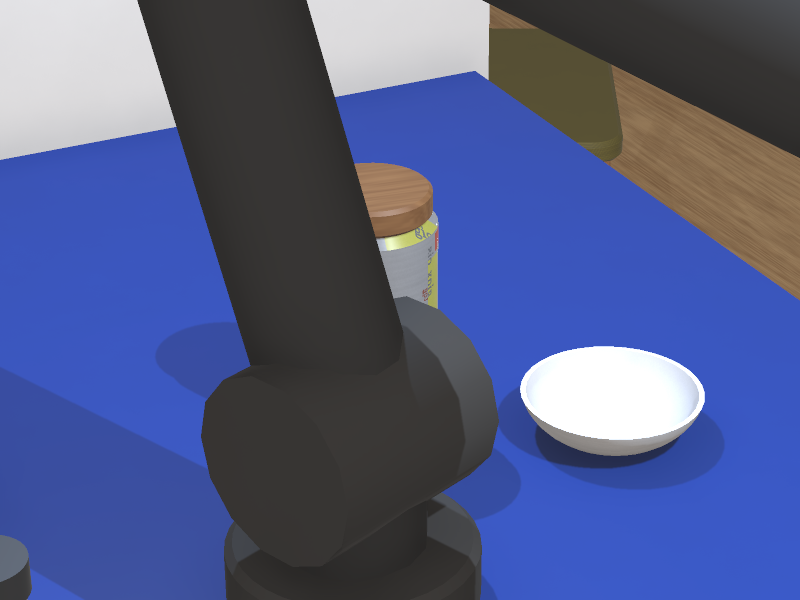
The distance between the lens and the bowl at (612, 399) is 45.8 inches.
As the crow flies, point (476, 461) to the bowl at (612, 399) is 8.3 inches.
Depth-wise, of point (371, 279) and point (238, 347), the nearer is point (371, 279).
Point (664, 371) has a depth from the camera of 45.7 inches.
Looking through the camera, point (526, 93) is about 108.0 inches away.
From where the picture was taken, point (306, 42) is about 35.7 inches away.
